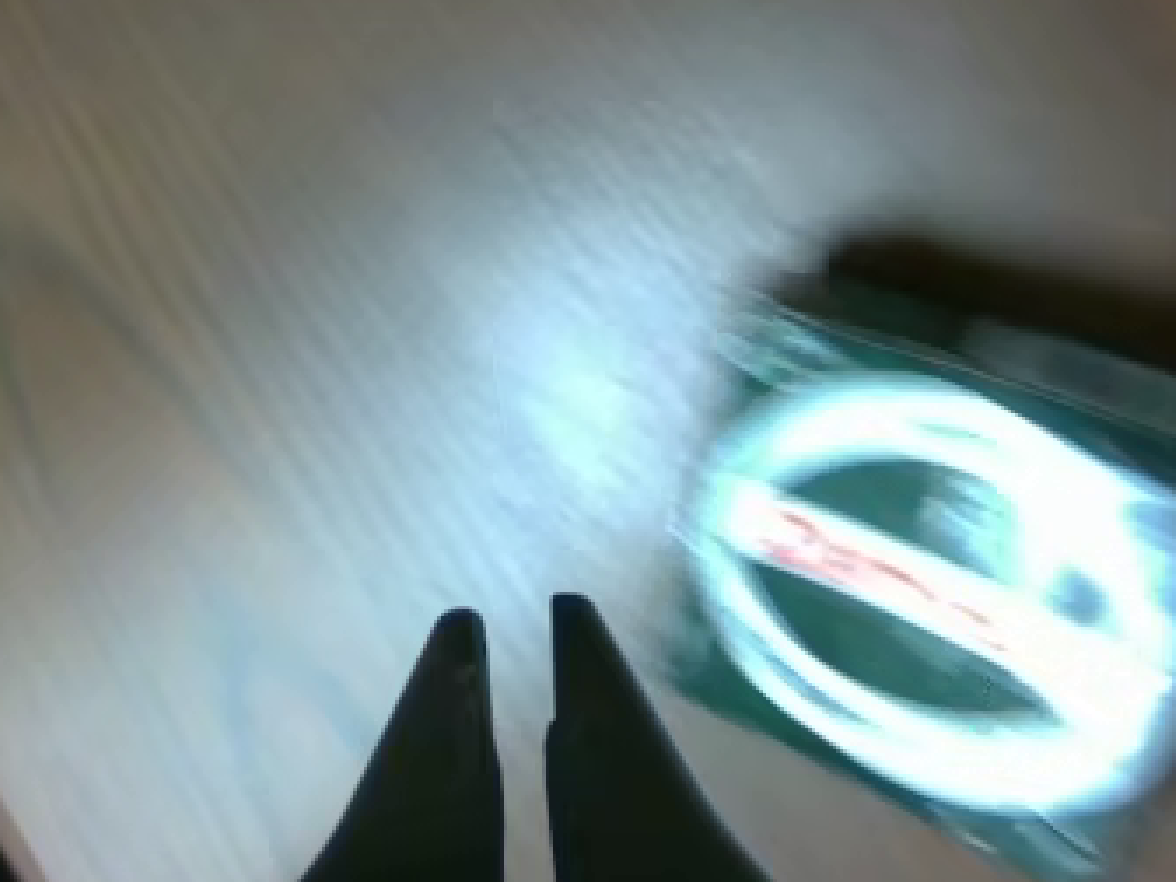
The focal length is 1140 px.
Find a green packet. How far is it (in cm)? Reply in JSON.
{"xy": [995, 512], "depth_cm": 13.1}
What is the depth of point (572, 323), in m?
0.190
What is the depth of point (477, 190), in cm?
19.4
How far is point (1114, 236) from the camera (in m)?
0.141
